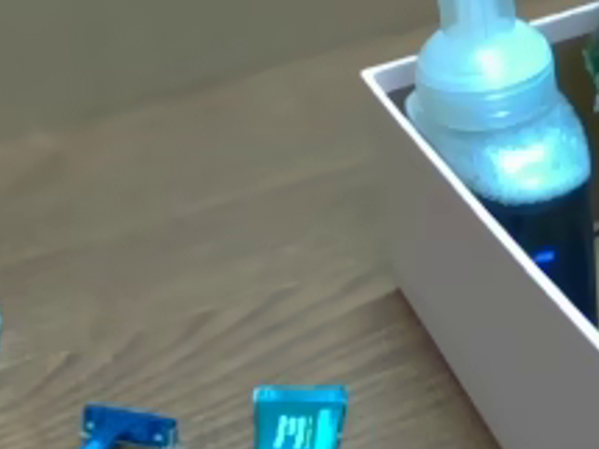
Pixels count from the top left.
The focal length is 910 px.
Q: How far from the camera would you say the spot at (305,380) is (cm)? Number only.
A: 36.2
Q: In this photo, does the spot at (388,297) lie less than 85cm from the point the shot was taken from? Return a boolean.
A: True
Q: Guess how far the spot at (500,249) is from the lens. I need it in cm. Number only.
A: 24.5
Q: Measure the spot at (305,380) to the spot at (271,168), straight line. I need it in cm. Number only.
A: 17.3
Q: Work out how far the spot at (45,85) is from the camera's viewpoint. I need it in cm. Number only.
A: 58.7
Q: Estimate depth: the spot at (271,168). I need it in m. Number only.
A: 0.507
